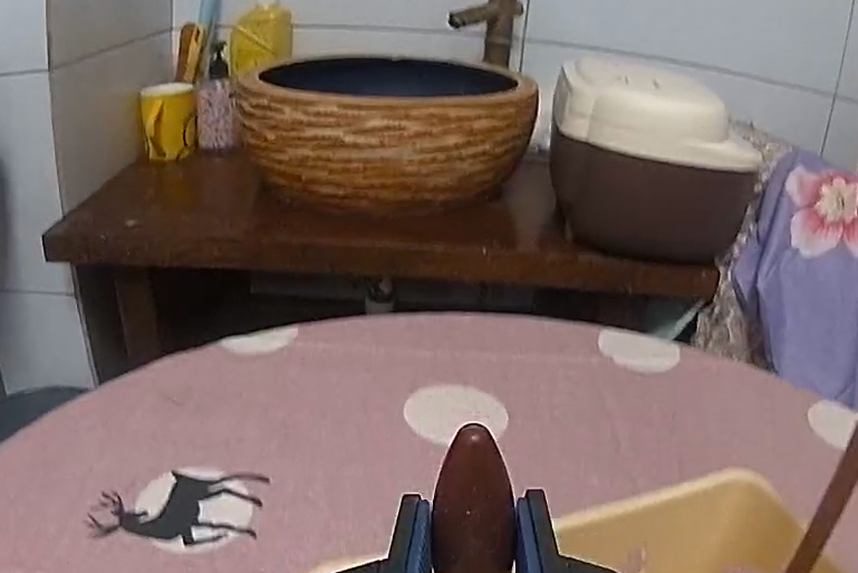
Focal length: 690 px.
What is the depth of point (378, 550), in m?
0.36
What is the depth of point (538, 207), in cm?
84.5
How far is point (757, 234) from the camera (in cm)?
76.6
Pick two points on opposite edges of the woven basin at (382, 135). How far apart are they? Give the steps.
Physical span ~ 33.6 cm
Edges: (242, 134), (530, 134)
Apparent span = 530 - 242 = 288 px
